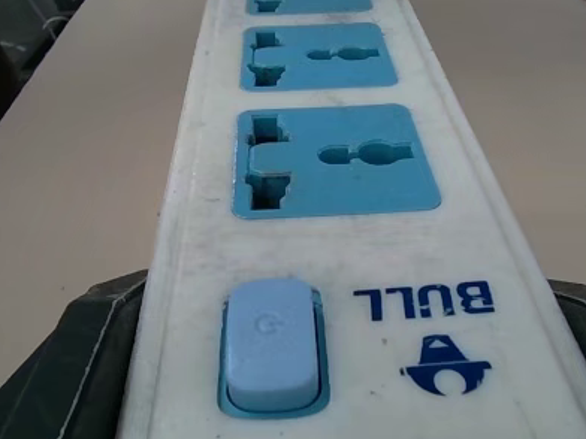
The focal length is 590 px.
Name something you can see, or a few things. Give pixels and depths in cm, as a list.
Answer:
- pale blue rocker switch (269, 344): 6.6 cm

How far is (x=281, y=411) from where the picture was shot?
0.063 metres

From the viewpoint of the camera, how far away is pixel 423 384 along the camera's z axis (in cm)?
6.5

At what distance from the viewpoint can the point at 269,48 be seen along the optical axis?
0.136 metres

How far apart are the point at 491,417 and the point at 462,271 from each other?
2.1 cm

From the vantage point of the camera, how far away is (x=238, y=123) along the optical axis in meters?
0.110

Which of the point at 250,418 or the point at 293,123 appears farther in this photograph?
the point at 293,123

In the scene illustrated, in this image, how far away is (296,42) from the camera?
0.137 metres

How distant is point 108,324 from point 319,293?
2.6cm

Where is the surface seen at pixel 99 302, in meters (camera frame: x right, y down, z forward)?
(-0.025, 0.011, 0.077)

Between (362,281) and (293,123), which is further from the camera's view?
(293,123)

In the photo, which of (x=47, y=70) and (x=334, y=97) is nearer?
(x=334, y=97)

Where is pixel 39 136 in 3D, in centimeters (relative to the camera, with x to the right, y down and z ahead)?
(-7.5, -2.5, 17.4)

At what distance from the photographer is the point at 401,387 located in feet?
0.212

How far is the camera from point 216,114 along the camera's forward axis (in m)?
0.113

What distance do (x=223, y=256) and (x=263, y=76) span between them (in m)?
0.062

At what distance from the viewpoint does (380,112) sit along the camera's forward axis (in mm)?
111
